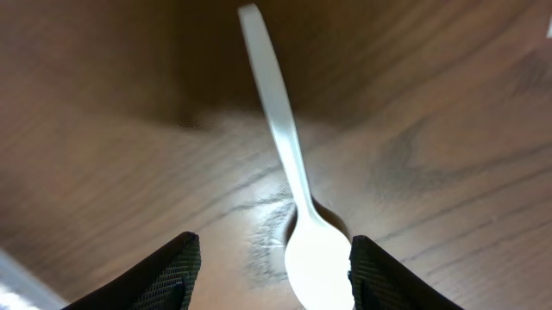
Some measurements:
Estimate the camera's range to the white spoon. around 0.158 m
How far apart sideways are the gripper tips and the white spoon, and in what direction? right: 0.026 m
